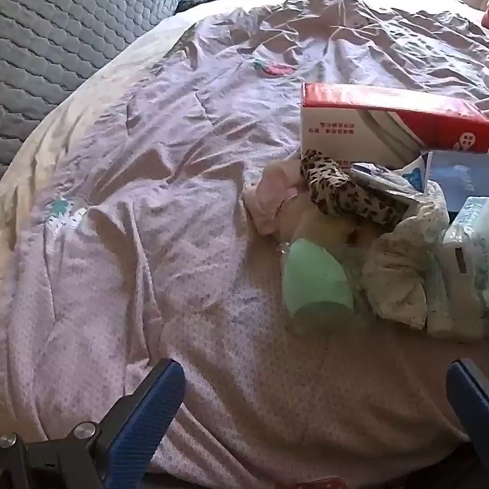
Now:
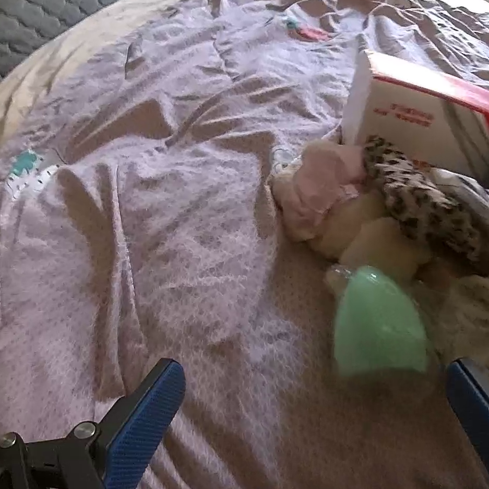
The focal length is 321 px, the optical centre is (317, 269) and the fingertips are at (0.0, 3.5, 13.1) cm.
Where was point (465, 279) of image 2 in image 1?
[380, 238]
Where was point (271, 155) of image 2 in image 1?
[242, 178]
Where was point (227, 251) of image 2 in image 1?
[214, 248]
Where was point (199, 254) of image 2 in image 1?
[195, 253]
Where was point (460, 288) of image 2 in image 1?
[376, 245]
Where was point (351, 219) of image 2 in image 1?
[294, 212]
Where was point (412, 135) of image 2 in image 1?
[341, 142]
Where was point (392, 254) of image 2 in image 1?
[321, 229]
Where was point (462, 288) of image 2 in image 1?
[378, 245]
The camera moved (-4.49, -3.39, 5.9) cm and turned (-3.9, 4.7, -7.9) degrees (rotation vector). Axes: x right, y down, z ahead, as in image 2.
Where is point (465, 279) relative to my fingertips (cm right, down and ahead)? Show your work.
Same point in image 1: (380, 238)
Lens distortion: too large to triangulate
Depth ≈ 14.2 cm
Right of the camera ≈ 7.0 cm
Down from the camera ≈ 0.5 cm
From the fingertips = (right, down, depth) − fingertips = (7.0, 0.5, 14.2) − (0.0, 3.5, 13.1) = (7.0, -3.0, 1.1) cm
Would the fingertips close on that exact spot? no
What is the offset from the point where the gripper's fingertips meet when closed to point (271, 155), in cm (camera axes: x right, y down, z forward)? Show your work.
Same point in image 1: (242, 178)
Lens distortion: small
Corrected for the turn = (242, 178) rotated by (3.9, -4.7, 7.9) degrees = (227, 140)
Parallax in x = 227 − 271 = -44 px
Pixels from centre = 227 − 317 = -90 px
Depth = (focal length × move right − pixels from centre × move ahead) ÷ parallax = (321 × (-4.49) − (-90) × 5.9) ÷ (-44) = (-1441.29 − (-531)) ÷ (-44) = -910.29 ÷ (-44) = 20.7 cm
Right of the camera ≈ -3.2 cm
Down from the camera ≈ -7.8 cm
From the fingertips = (right, down, depth) − fingertips = (-3.2, -7.8, 20.7) − (0.0, 3.5, 13.1) = (-3.2, -11.3, 7.6) cm
Would the fingertips close on that exact spot? no
